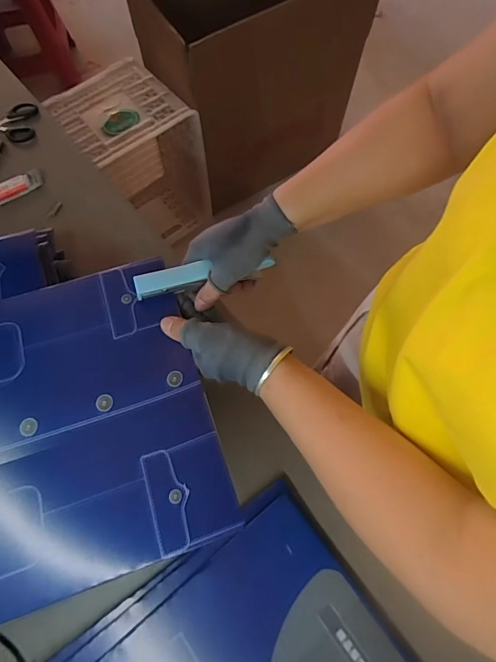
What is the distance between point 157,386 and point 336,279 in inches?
38.35

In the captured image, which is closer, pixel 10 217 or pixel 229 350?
pixel 229 350

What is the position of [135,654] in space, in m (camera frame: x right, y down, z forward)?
(-0.110, 0.312, 0.395)

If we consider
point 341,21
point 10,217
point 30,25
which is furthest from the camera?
point 30,25

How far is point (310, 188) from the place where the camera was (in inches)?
14.95

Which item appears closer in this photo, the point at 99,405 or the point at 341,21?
the point at 99,405

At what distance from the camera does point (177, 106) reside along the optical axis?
0.991 meters

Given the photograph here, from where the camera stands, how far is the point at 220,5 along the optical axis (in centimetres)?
114.2

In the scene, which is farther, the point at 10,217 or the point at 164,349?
the point at 10,217

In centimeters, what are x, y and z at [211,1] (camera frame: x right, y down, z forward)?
(-11.5, -101.2, 112.5)

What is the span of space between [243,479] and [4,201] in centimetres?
53.9

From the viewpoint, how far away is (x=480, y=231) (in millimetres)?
212

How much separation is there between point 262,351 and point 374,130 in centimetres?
22.7

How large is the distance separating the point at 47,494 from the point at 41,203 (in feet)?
1.480

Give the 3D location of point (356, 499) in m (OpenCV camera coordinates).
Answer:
(0.078, 0.122, 0.298)

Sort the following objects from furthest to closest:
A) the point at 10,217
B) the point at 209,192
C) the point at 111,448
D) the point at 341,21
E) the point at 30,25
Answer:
the point at 30,25, the point at 209,192, the point at 341,21, the point at 10,217, the point at 111,448

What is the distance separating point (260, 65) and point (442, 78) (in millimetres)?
814

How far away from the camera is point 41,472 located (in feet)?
1.141

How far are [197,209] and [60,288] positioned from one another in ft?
3.477

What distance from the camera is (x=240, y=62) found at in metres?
0.926

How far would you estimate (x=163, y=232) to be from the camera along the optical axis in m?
1.438

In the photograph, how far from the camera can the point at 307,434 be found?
13.00 inches

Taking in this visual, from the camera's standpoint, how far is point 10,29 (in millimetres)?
1571
